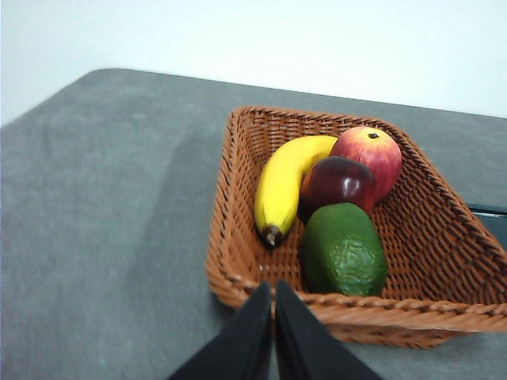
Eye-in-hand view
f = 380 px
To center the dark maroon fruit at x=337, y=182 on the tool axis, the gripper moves 5.1 centimeters right and 2.3 centimeters down.
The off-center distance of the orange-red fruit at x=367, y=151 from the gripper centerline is 8.4 centimeters right.
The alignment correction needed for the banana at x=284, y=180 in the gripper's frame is 0.8 centimeters right and 2.7 centimeters down.
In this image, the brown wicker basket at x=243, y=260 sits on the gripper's left.
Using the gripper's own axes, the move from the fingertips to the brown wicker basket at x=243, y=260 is 2.2 centimeters left, 5.9 centimeters down and 12.5 centimeters forward.
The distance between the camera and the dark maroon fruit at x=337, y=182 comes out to 30.9 centimeters.
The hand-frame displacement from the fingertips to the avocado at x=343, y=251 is 4.4 centimeters right, 4.5 centimeters down and 11.1 centimeters forward.
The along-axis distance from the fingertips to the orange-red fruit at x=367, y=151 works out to 23.2 centimeters.
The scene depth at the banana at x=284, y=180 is 32.6 centimeters.
